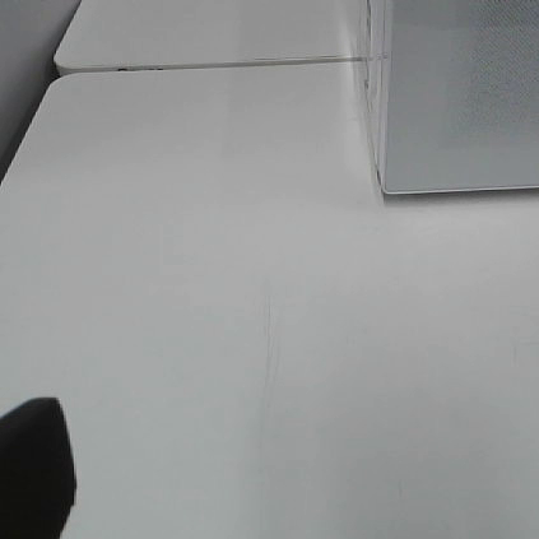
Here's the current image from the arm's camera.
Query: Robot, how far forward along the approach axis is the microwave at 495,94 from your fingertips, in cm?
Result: About 37.3 cm.
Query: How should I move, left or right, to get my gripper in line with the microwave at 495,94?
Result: Right.
